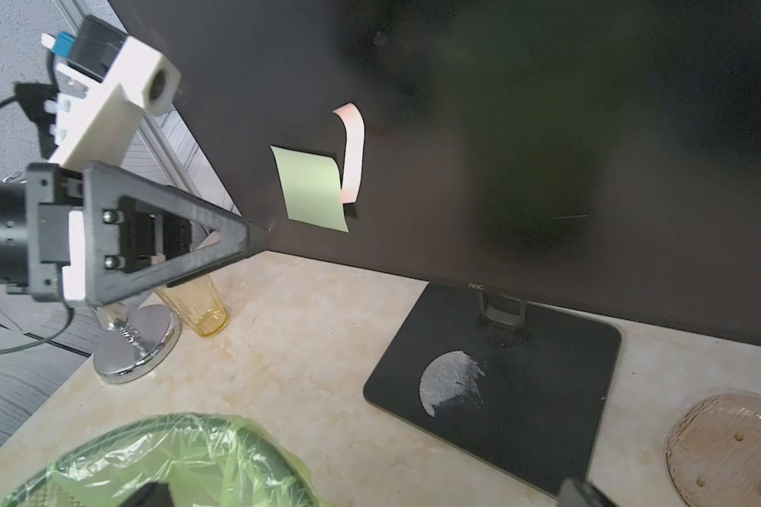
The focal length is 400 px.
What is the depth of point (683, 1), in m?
0.165
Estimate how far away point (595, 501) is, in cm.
8.2
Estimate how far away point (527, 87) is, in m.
0.219
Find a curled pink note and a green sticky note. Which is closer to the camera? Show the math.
Curled pink note: pixel (349, 115), depth ≈ 29.8 cm
Green sticky note: pixel (310, 174), depth ≈ 36.6 cm
Depths: 29.8 < 36.6
Answer: curled pink note
